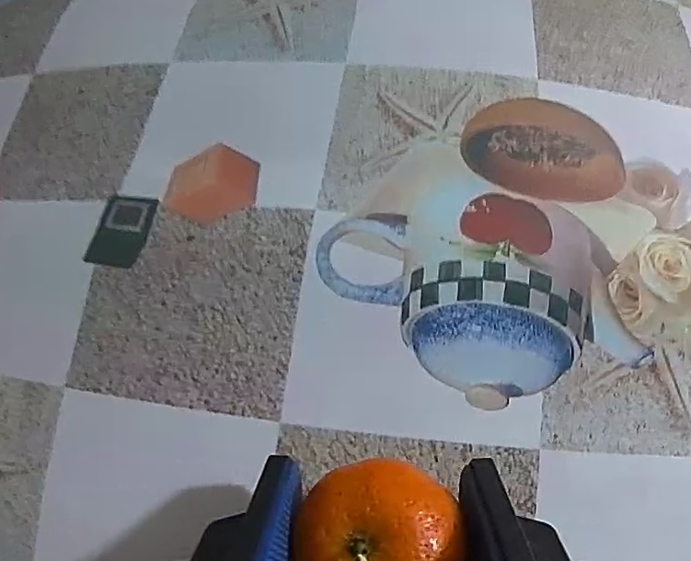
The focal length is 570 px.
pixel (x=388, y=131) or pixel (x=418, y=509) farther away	pixel (x=388, y=131)
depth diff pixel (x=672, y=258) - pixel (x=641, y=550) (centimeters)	3.2
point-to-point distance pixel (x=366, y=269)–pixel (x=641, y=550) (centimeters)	10.7
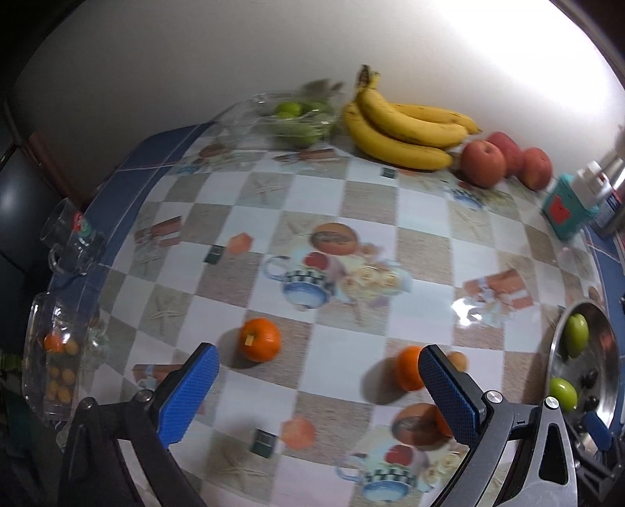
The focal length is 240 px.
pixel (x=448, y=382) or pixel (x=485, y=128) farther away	pixel (x=485, y=128)
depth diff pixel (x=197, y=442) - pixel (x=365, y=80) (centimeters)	-9.8
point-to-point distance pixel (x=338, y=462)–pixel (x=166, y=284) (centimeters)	26.0
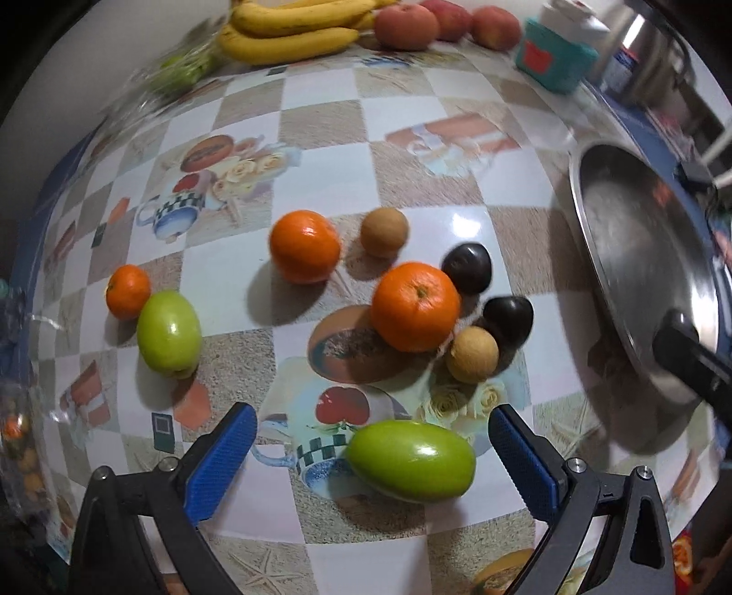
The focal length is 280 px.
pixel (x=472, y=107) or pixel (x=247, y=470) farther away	pixel (x=472, y=107)
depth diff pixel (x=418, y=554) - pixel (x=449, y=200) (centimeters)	-4.3
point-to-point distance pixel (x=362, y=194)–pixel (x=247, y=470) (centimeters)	17.3
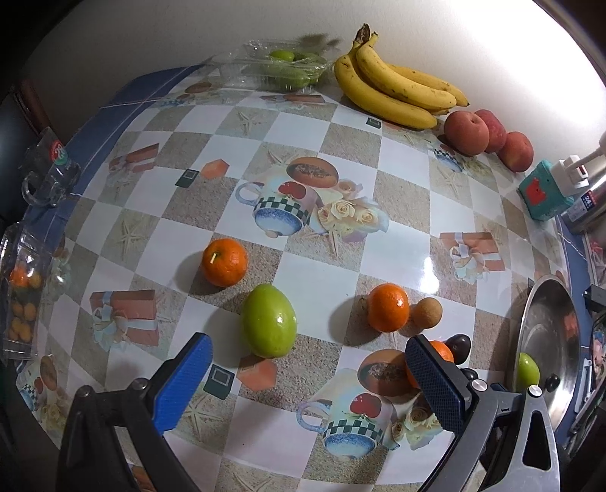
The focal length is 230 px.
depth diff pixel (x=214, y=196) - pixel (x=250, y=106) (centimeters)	-5.0
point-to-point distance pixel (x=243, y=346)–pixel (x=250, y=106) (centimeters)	30.0
